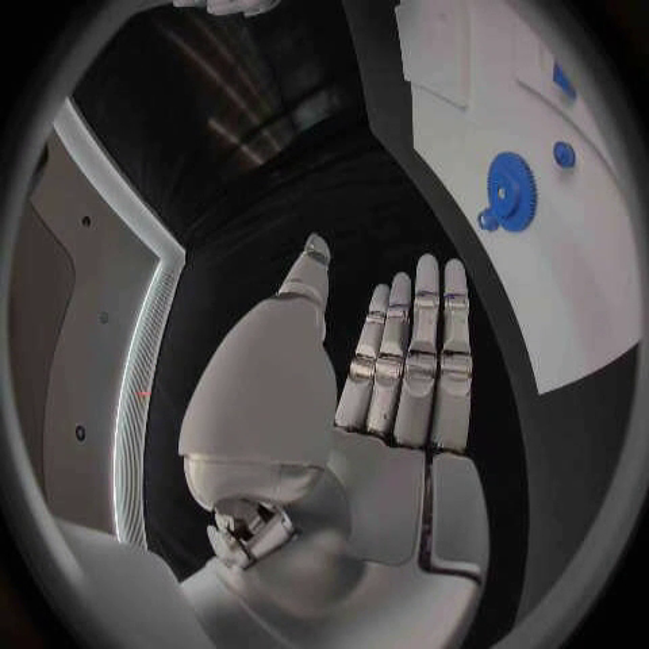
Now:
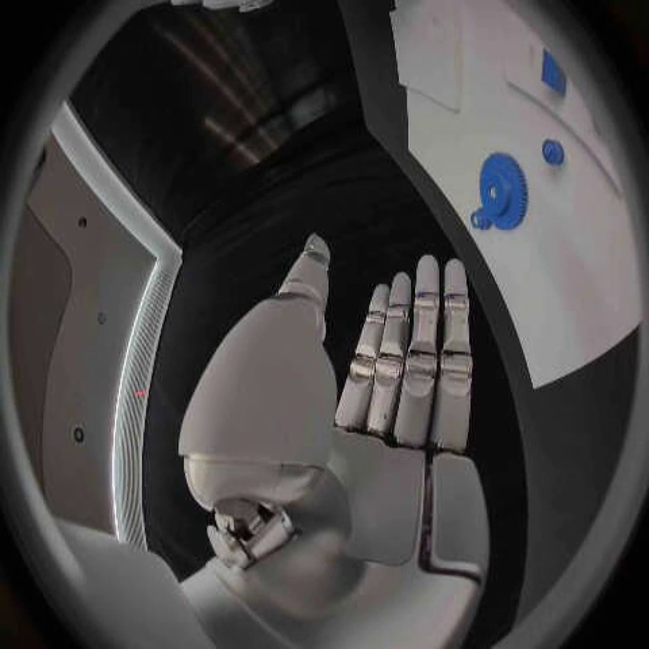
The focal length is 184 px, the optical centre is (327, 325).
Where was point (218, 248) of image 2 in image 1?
[221, 249]
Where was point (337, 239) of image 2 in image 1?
[338, 240]
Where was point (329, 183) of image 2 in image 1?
[332, 185]
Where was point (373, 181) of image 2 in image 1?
[377, 183]
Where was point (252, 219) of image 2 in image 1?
[255, 221]
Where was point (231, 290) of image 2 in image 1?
[234, 291]
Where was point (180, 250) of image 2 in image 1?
[183, 251]
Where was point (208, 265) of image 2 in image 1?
[211, 266]
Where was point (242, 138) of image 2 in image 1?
[246, 139]
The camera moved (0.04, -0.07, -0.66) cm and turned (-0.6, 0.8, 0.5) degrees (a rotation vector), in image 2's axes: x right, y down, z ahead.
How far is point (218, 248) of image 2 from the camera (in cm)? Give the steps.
Match in image 1: (221, 249)
Lens distortion: too large to triangulate
Depth by eye ≈ 119.5 cm
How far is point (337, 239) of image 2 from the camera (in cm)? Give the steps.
Match in image 1: (338, 240)
Lens distortion: too large to triangulate
Depth by eye ≈ 88.1 cm
